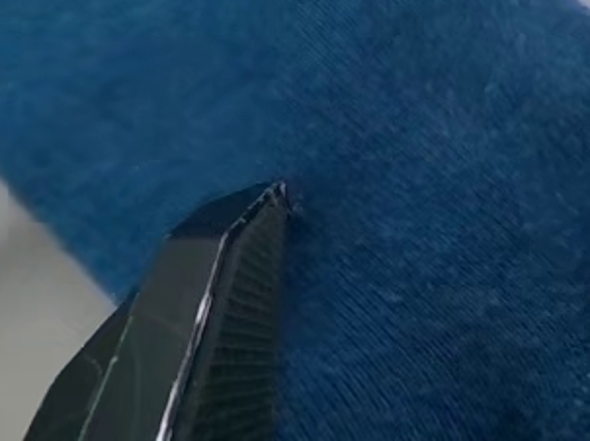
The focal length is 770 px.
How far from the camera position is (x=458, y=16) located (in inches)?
3.95

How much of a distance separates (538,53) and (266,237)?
43 millimetres

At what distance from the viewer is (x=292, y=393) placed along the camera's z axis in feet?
0.316

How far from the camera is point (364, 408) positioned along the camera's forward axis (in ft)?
0.310

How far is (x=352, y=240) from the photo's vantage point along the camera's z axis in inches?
3.99

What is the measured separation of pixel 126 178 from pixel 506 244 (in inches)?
2.16

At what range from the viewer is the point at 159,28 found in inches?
4.40

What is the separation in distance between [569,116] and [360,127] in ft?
0.091

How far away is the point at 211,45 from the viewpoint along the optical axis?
11.0 cm

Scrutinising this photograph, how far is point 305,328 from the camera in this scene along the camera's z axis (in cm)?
9.9

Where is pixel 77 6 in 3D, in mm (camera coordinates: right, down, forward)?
(-32, -31, 114)

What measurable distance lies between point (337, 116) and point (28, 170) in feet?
0.153

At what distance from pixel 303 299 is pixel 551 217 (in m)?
0.033

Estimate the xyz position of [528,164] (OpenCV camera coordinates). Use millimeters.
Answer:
(30, -7, 97)

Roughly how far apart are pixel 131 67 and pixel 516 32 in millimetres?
55

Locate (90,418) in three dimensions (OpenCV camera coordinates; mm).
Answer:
(-16, 16, 66)

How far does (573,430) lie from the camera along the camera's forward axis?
0.089 meters

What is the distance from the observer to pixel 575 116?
0.096 m
